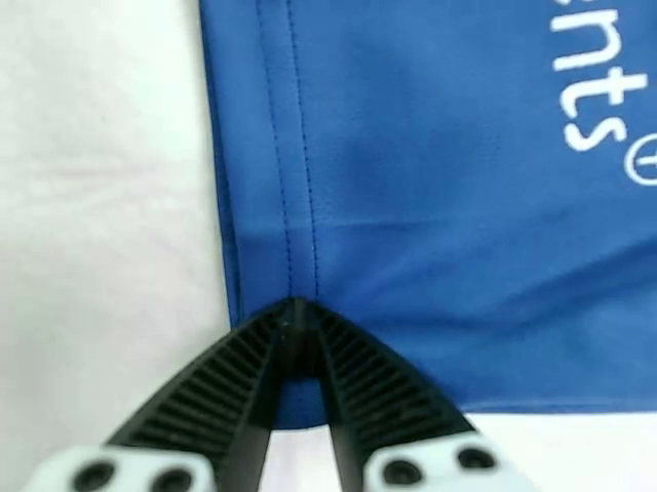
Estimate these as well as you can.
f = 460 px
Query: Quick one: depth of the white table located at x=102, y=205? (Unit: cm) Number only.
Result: 12.7
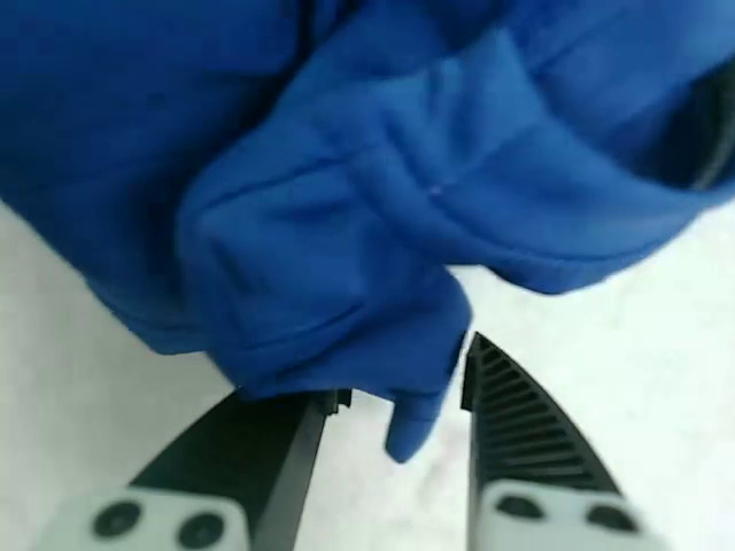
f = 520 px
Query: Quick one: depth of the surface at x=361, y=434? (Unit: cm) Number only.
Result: 15.0
